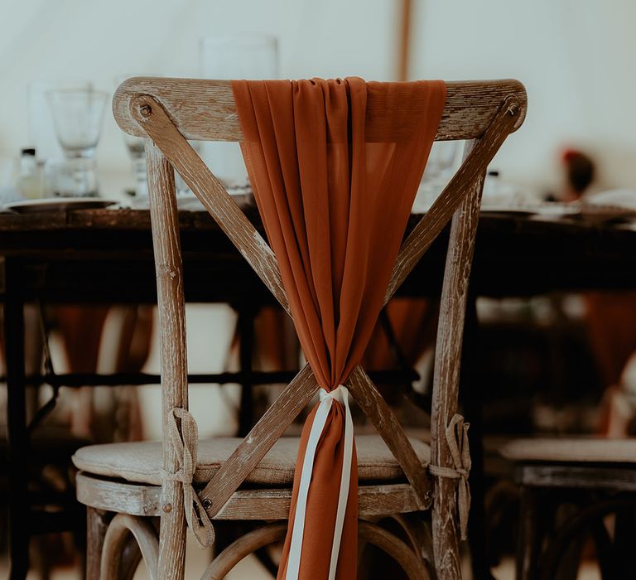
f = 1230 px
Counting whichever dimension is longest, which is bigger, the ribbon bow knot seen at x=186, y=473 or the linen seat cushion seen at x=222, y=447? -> the linen seat cushion
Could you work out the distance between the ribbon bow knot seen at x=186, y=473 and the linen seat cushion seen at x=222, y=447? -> 0.11 metres
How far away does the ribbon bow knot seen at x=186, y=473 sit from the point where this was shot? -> 1.42 metres
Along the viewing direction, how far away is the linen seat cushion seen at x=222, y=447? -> 1.52 metres
